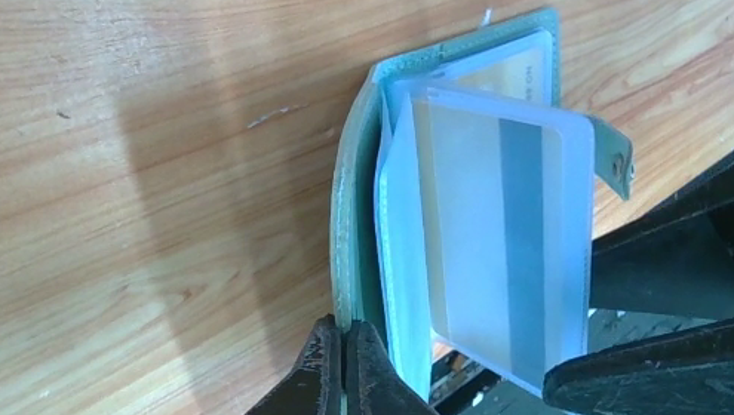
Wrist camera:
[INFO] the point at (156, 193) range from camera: 15.7 cm
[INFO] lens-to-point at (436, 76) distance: 19.6 cm
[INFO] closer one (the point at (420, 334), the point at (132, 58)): the point at (132, 58)
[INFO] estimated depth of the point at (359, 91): 18.6 cm
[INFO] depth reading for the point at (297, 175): 18.2 cm
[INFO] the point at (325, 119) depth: 18.3 cm
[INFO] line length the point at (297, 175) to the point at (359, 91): 3.0 cm
